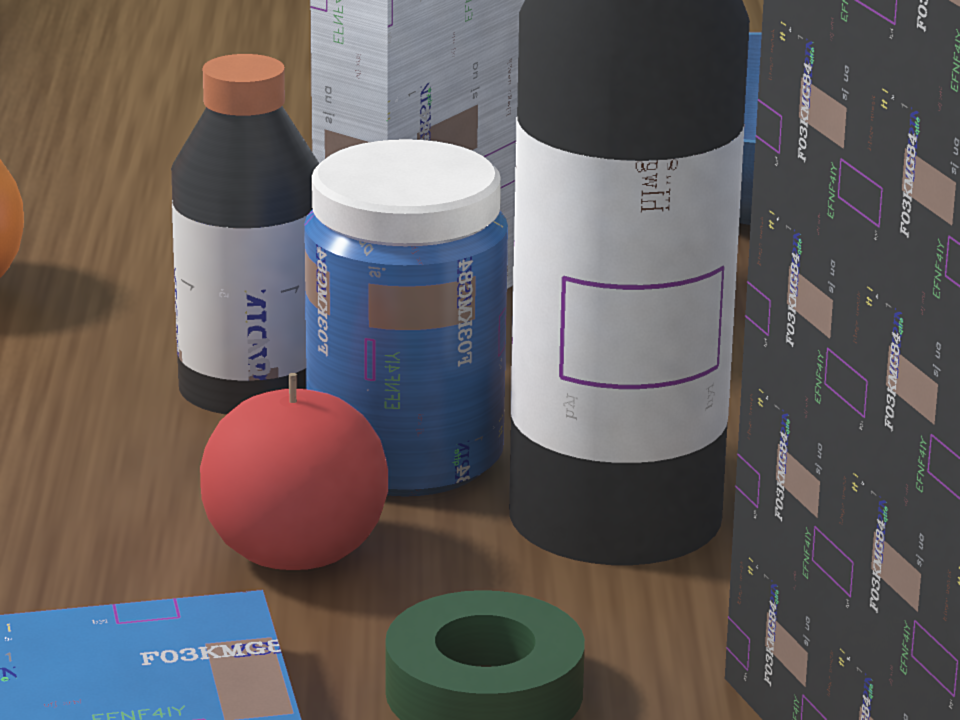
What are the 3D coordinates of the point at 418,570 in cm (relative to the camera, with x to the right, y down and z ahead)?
(-2.1, 7.2, 102.2)

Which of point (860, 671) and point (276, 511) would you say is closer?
point (860, 671)

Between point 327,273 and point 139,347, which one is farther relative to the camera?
point 139,347

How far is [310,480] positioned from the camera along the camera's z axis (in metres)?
0.987

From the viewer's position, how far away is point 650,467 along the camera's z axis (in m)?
1.012

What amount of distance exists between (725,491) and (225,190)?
213mm

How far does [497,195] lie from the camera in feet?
3.423

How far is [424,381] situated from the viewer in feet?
3.426

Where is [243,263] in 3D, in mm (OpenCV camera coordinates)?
(-87, -36, 1099)

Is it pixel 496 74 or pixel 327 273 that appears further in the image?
pixel 496 74

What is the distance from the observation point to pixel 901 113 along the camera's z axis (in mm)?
796

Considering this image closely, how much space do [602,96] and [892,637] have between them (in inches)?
8.28

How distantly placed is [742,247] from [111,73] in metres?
0.359

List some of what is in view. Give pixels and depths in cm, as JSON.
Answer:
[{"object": "jar", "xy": [411, 304], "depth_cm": 103.1}]

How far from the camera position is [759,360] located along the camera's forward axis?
0.900 meters

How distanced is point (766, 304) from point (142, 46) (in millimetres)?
675

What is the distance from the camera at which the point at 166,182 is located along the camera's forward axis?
1335 mm

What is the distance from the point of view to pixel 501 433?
108.4cm
